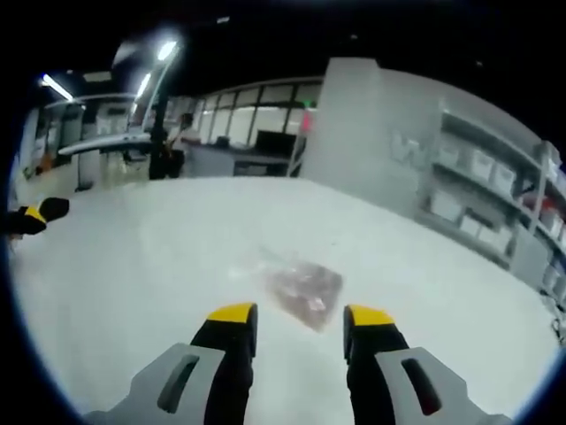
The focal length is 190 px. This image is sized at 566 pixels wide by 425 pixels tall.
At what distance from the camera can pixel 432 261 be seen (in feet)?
1.246

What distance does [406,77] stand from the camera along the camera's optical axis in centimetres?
174.3

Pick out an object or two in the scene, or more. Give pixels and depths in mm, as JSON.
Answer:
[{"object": "bag", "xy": [303, 288], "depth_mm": 198}]

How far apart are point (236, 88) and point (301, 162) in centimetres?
302.1

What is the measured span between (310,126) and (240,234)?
8.820 feet

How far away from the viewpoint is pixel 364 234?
0.450m

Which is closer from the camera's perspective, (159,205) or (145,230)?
(145,230)

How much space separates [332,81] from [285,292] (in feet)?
9.974

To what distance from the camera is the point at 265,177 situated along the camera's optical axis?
838mm

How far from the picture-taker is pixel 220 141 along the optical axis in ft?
7.241

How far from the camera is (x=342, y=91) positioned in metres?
2.239

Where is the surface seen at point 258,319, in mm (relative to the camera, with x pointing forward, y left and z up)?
(156, 34, -93)

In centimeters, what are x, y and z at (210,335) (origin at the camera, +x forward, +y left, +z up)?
(6.5, 3.8, -5.1)

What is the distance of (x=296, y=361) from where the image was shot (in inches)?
4.74

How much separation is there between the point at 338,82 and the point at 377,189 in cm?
172.1

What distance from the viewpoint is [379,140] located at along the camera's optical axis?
7.302 feet

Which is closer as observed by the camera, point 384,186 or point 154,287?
point 154,287

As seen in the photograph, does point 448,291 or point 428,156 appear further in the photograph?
point 428,156
